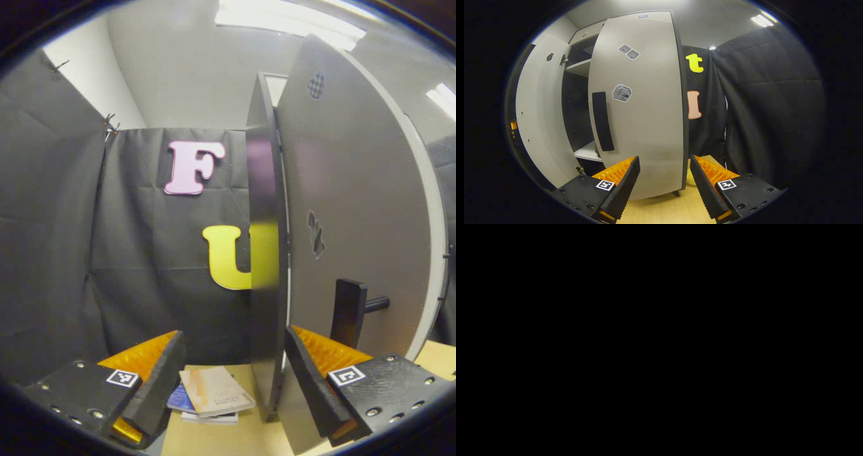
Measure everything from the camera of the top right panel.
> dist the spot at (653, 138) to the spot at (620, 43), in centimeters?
32.9 centimeters.
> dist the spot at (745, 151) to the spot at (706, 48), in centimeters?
145.0 centimeters.
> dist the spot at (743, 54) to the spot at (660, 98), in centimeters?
99.2 centimeters.
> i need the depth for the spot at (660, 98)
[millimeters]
281 millimeters.
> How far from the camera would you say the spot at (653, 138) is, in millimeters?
287 millimeters.
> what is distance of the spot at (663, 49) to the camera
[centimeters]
26.8 centimeters.
